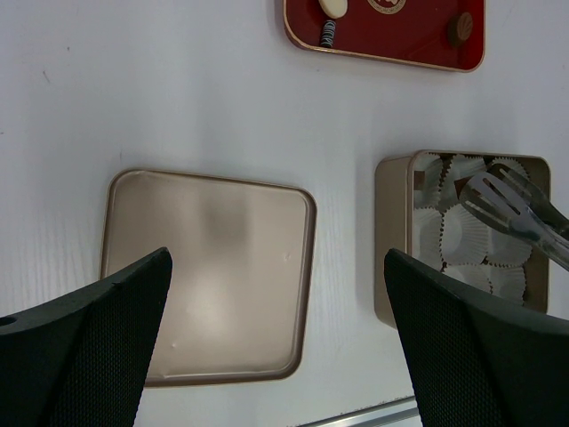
the glossy red tray at (407, 36) side relative to gripper (left/right):
right
the smooth tan lid at (237, 237) side relative to gripper (left/right):
left
fingers to the smooth tan lid at (237, 237) forward along the tool axis (mm):
111
